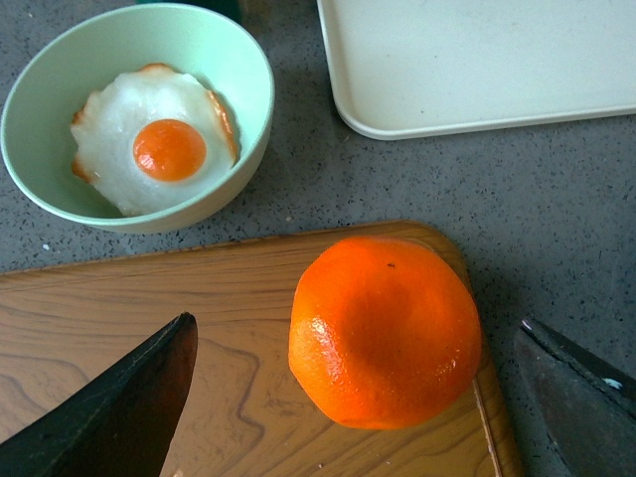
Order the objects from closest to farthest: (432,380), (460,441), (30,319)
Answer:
(432,380)
(460,441)
(30,319)

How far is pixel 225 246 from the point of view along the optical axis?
210mm

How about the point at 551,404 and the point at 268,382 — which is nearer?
the point at 551,404

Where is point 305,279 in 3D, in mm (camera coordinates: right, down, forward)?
(-4, 14, 153)

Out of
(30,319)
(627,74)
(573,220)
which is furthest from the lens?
(627,74)

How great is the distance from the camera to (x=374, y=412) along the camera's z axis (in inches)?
5.12

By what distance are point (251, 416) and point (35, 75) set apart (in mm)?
202

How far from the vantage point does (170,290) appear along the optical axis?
0.656 ft

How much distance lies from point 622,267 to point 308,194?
178 millimetres

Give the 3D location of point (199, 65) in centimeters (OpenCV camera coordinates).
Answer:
(-7.1, -10.8, 23.7)

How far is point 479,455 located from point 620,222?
0.512 ft

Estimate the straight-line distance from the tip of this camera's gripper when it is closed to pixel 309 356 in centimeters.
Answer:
4.0

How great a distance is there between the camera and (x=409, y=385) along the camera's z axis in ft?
0.422

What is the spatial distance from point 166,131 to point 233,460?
6.61 inches

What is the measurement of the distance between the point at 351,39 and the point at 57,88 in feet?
0.616

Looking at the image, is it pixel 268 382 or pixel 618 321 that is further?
pixel 618 321

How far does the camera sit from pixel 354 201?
22.9cm

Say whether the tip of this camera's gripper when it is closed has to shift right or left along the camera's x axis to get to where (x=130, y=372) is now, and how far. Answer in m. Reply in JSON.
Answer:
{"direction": "left", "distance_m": 0.045}

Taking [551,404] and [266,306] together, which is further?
[266,306]

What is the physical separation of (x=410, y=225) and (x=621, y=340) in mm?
122

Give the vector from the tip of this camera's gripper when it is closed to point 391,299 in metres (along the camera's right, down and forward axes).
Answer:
(0.016, -0.002, 0.035)

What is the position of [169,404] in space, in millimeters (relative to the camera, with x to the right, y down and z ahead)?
(-32, 35, 86)

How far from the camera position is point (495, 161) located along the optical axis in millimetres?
240

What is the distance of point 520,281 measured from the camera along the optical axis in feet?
0.697

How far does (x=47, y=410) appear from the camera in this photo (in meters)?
0.180

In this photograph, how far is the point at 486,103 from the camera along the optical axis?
255mm

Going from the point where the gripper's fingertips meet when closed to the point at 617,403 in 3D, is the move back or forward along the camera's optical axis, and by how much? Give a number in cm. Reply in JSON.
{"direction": "back", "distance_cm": 3.2}
